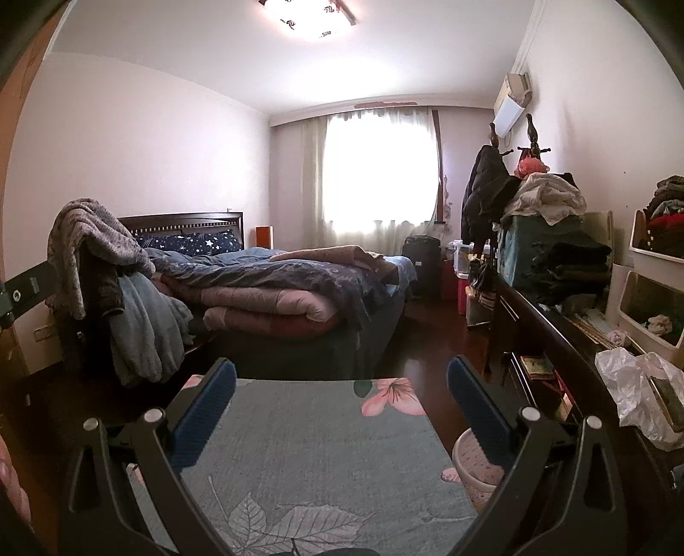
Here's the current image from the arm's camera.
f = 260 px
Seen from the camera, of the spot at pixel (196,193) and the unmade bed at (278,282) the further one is the spot at pixel (196,193).
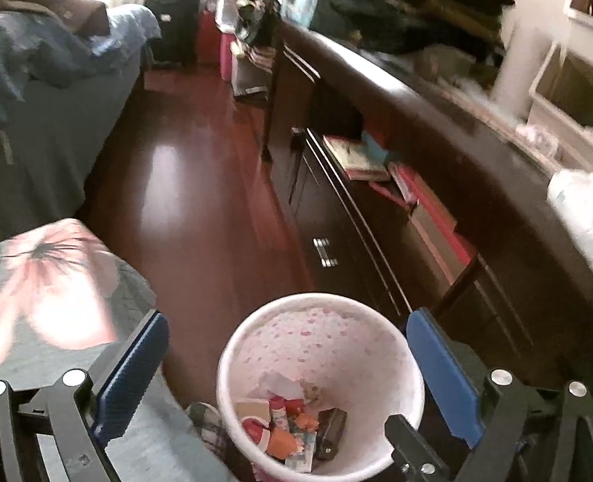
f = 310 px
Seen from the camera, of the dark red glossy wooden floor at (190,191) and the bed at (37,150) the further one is the dark red glossy wooden floor.
